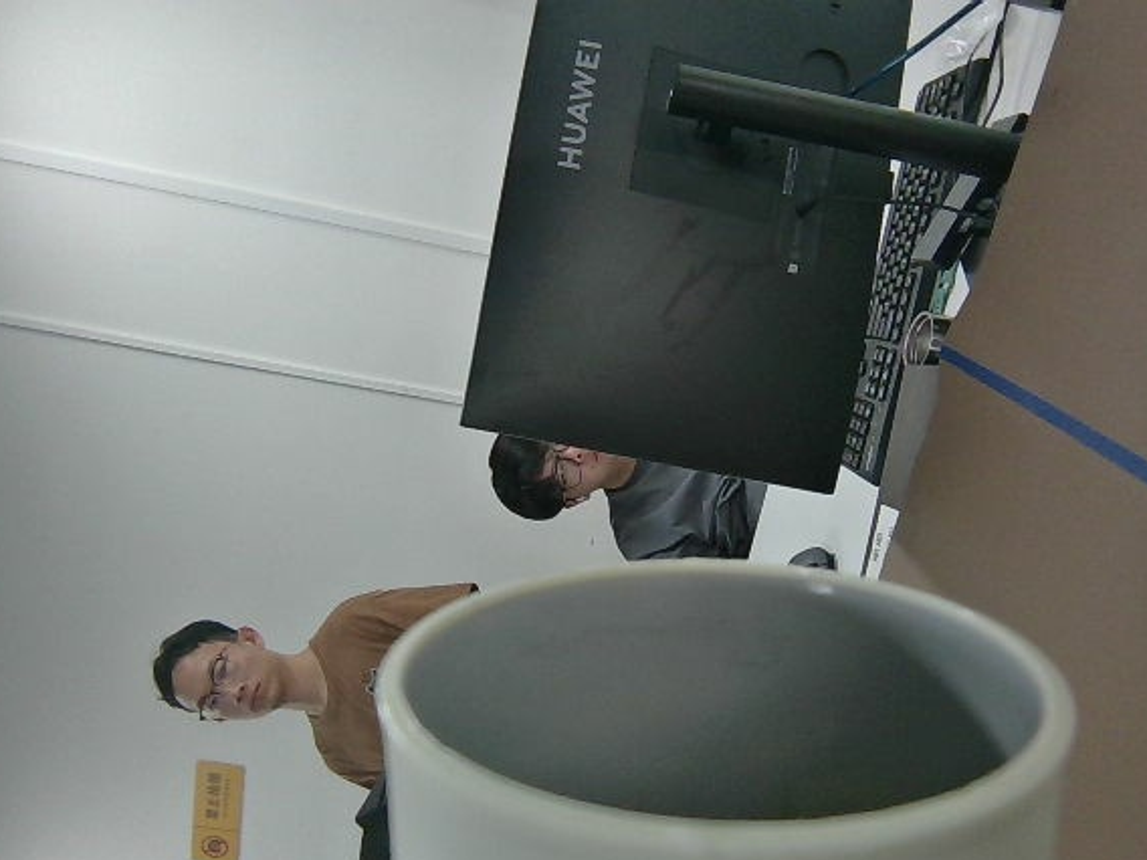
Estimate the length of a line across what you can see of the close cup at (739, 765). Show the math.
Actual span ≈ 7.6 cm
Edges: (386, 765), (1065, 765)
Span in the image = 1065 - 386 = 679 px
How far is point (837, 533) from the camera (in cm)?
113.6
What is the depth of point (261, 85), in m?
2.345
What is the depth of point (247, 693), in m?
2.070
